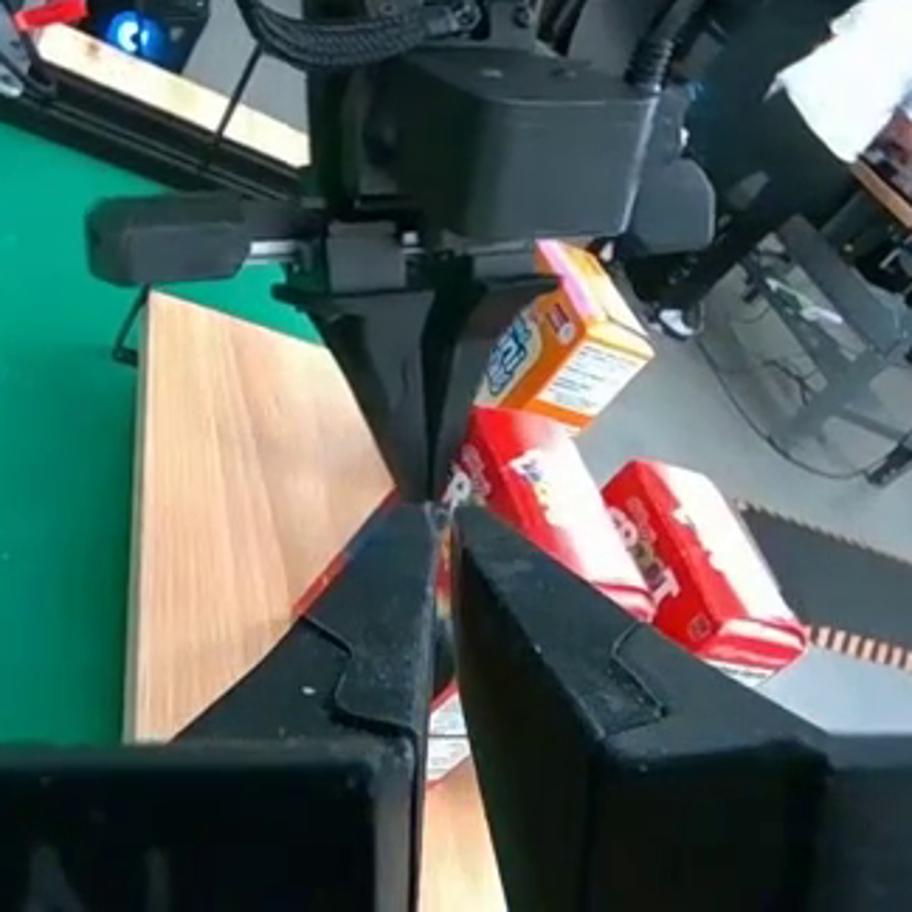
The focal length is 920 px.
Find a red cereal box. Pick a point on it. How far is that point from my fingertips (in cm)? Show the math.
Where the fingertips would meet: pixel (459, 556), depth ≈ 10.9 cm
Red cereal box: pixel (724, 615), depth ≈ 27.7 cm
Ahead = object depth - fingertip depth = 27.7 - 10.9 = 16.8 cm
Right of the fingertips ≈ 9.7 cm
Down from the fingertips ≈ 4.7 cm
Distance = √(ahead² + right² + down²) = √(16.8² + 9.7² + 4.7²) = 20.0 cm
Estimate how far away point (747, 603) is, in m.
0.28
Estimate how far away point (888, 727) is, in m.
2.21
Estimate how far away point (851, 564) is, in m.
2.77
